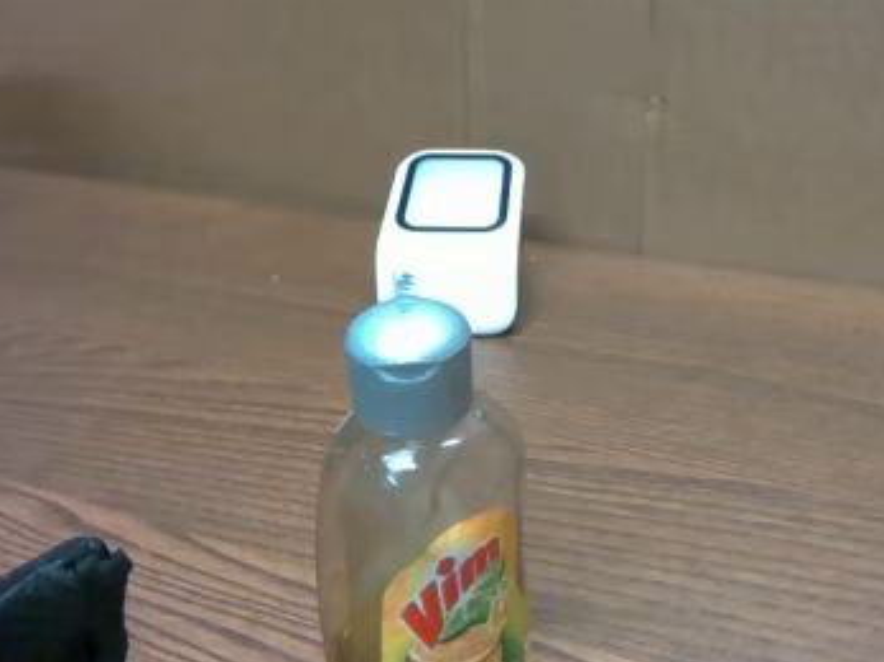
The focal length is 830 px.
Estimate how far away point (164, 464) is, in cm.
41.1
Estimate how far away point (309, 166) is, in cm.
74.5
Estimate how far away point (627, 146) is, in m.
0.630
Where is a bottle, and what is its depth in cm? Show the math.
Position in the image: (424, 586)
Opposite edges: (319, 524), (521, 518)
Size in pixels = √((521 - 319)² + (524 - 518)²) = 202 px
Real size ≈ 5.5 cm
Depth = focal length × real size / size in pixels = 830 × 5.5 / 202 = 22.6 cm
